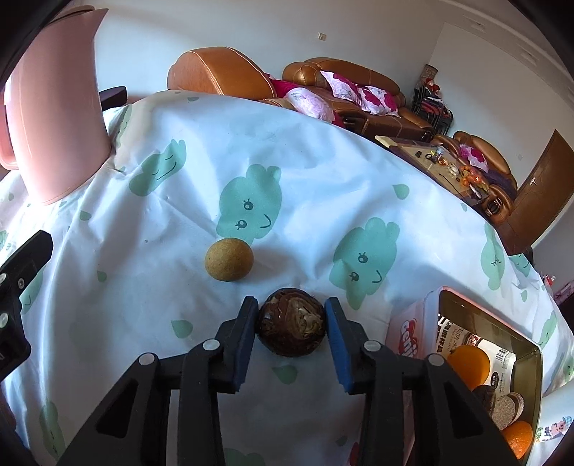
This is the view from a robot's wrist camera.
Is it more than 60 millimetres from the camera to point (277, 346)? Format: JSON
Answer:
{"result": true}
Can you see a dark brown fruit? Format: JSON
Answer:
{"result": true}
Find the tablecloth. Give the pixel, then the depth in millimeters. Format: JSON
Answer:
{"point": [323, 172], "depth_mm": 148}
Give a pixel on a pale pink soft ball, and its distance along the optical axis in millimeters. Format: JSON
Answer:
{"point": null, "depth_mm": null}
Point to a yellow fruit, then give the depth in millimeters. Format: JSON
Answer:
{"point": [228, 259], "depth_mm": 123}
